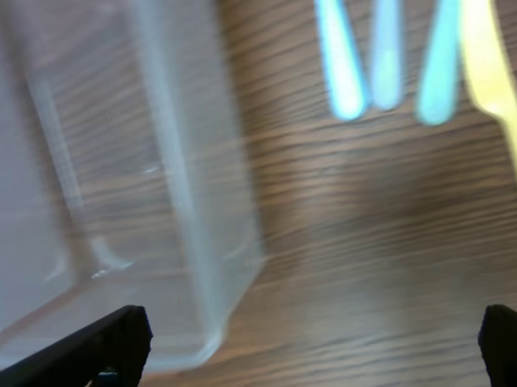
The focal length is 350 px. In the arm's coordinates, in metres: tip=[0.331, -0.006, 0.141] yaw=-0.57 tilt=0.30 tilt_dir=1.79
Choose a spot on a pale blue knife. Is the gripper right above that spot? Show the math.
Pale blue knife: pixel (436, 92)
Spot straight below the gripper: (357, 197)
Offset right in the image ≈ 0.044 m
Offset up in the image ≈ 0.068 m
Image right, in the arm's axes = (cos(yaw), sin(yaw)) = (cos(-0.57), sin(-0.57)) = (0.842, -0.540)
Image up, in the arm's axes = (-sin(yaw), cos(yaw)) = (0.540, 0.842)
Move = offset right × image right + offset up × image up = 0.044 × (0.842, -0.540) + 0.068 × (0.540, 0.842) = (0.074, 0.033) m
Goal = tip + move = (0.331, -0.006) + (0.074, 0.033) = (0.405, 0.027) m
Distance to move = √(0.074² + 0.033²) = 0.081 m
Lined up (within 0.02 m)? 0.081 ≥ 0.02, so no
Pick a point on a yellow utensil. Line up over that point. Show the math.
Yellow utensil: pixel (491, 86)
Spot straight below the gripper: (357, 197)
Offset right in the image ≈ 0.076 m
Offset up in the image ≈ 0.071 m
Image right, in the arm's axes = (cos(yaw), sin(yaw)) = (cos(-0.57), sin(-0.57)) = (0.842, -0.540)
Image up, in the arm's axes = (-sin(yaw), cos(yaw)) = (0.540, 0.842)
Move = offset right × image right + offset up × image up = 0.076 × (0.842, -0.540) + 0.071 × (0.540, 0.842) = (0.102, 0.019) m
Goal = tip + move = (0.331, -0.006) + (0.102, 0.019) = (0.433, 0.013) m
Distance to move = √(0.102² + 0.019²) = 0.104 m
Lined up before moving (within 0.02 m)? 0.104 ≥ 0.02, so no
